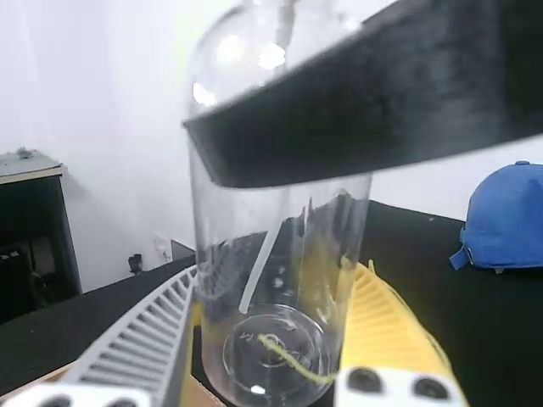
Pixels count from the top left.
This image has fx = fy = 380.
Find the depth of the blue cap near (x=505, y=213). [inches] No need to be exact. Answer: Approximately 19 in.
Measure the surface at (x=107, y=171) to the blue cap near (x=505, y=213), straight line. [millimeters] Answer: I'd say 1304 mm.
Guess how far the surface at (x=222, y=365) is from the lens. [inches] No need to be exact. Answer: Roughly 4 in from the viewpoint.
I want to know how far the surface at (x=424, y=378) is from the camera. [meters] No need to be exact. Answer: 0.08 m from the camera.
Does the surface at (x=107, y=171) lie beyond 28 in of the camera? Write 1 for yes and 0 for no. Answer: 1
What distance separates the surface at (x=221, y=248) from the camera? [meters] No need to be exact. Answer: Its depth is about 0.10 m.
